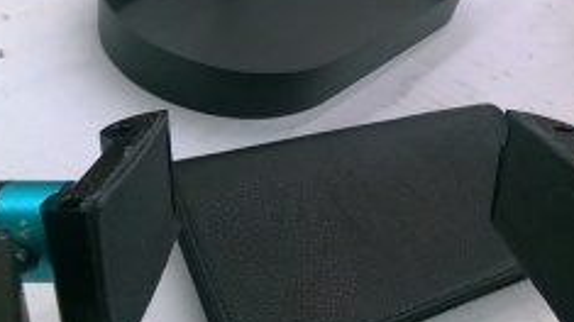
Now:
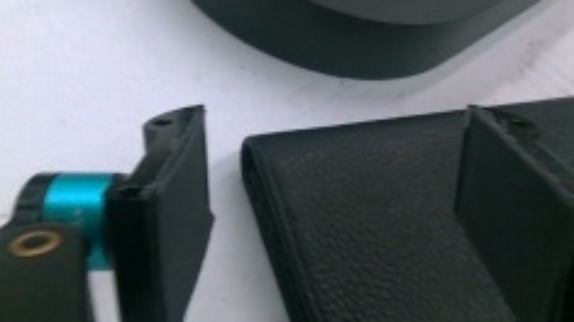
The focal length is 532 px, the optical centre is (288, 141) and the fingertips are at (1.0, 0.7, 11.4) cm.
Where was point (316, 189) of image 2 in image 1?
[224, 203]
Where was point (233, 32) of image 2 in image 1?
[157, 95]
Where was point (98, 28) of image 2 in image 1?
[52, 102]
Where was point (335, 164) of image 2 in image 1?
[242, 181]
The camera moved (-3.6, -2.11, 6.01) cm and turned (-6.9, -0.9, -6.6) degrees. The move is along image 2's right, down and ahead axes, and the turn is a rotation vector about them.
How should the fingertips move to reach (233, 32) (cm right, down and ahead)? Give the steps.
In image 1: (157, 95)
Lens distortion: small
Corrected for the turn = (157, 95) rotated by (6.9, 0.9, 6.6) degrees = (173, 15)
Disparity in x = 173 - 233 = -60 px
Pixels from centre = 173 - 288 = -115 px
Depth = (focal length * move right - pixels from centre * move ahead) / disparity = (532 * (-3.6) - (-115) * 6.01) / (-60) = (-1915.2 - (-691.15)) / (-60) = -1224.05 / (-60) = 20.4 cm
Right of the camera = (x - centre x) * depth / focal length = (233 - 288) * 20.4 / 532 = -2.1 cm
Down from the camera = (y - centre y) * depth / focal length = (32 - 141) * 20.4 / 532 = -4.2 cm
From the fingertips = (right, down, depth) - fingertips = (-2.1, -4.2, 20.4) - (1.0, 0.7, 11.4) = (-3.1, -4.9, 9.0) cm
Between the fingers? no
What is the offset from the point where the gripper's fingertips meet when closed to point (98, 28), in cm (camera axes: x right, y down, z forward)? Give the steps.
In image 1: (52, 102)
Lens distortion: small
Corrected for the turn = (52, 102) rotated by (6.9, 0.9, 6.6) degrees = (67, 10)
Disparity in x = 67 - 98 = -31 px
Pixels from centre = 67 - 288 = -221 px
Depth = (focal length * move right - pixels from centre * move ahead) / disparity = (532 * (-3.6) - (-221) * 6.01) / (-31) = (-1915.2 - (-1328.21)) / (-31) = -586.99 / (-31) = 18.9 cm
Right of the camera = (x - centre x) * depth / focal length = (98 - 288) * 18.9 / 532 = -6.7 cm
Down from the camera = (y - centre y) * depth / focal length = (28 - 141) * 18.9 / 532 = -4.0 cm
From the fingertips = (right, down, depth) - fingertips = (-6.7, -4.0, 18.9) - (1.0, 0.7, 11.4) = (-7.7, -4.7, 7.5) cm
Between the fingers? no
